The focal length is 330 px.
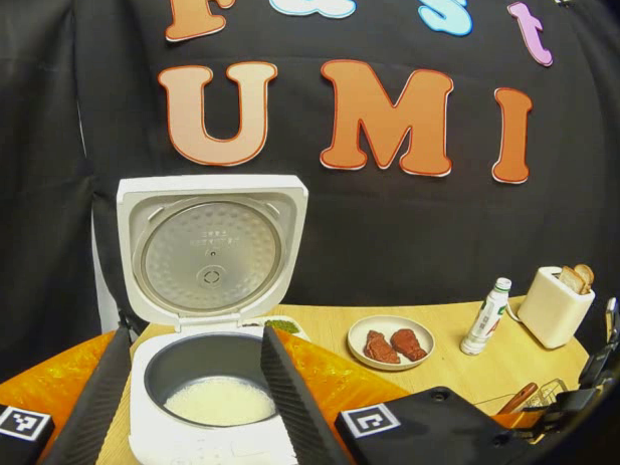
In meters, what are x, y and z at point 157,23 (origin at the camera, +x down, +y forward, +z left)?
(-0.700, 0.676, 0.386)

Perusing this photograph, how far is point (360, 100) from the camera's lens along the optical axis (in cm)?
75.9

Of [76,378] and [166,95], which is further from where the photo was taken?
[166,95]

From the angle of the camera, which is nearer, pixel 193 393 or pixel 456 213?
pixel 193 393

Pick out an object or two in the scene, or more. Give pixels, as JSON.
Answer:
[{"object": "white rice cooker", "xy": [210, 451]}]

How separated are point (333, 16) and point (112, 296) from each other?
128.0 centimetres

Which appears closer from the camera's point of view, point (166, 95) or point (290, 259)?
point (290, 259)

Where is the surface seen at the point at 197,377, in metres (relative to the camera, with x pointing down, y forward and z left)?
(0.275, 0.459, 0.161)

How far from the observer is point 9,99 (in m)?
0.43

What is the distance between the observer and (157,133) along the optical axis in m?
0.82

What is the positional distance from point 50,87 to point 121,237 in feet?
2.30

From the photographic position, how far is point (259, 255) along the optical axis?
0.42 m

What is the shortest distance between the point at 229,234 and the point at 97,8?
100.6cm

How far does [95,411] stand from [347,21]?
3.121ft

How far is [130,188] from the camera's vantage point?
1.004ft

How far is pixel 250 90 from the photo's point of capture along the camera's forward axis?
75.3 centimetres

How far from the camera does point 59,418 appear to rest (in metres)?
0.06

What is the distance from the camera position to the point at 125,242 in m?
0.33
